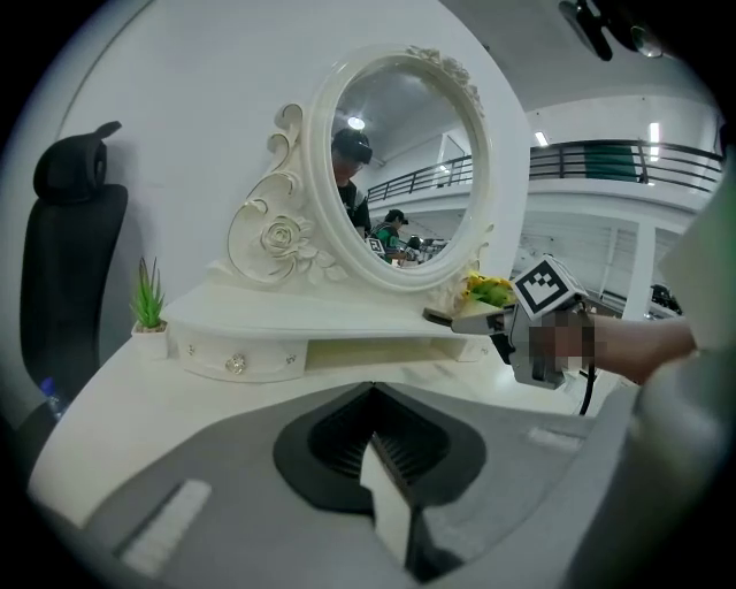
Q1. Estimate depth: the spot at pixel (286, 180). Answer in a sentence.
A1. From where the picture was taken, the spot at pixel (286, 180) is about 22.8 centimetres away.

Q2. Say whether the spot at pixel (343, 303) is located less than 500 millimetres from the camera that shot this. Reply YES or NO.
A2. YES

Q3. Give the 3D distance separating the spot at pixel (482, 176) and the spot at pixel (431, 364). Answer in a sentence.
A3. The 3D distance between the spot at pixel (482, 176) and the spot at pixel (431, 364) comes to 57.1 centimetres.

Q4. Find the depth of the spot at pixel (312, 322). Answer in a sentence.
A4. The spot at pixel (312, 322) appears at a camera distance of 22.0 centimetres.

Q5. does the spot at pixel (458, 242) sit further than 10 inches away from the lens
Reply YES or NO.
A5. YES

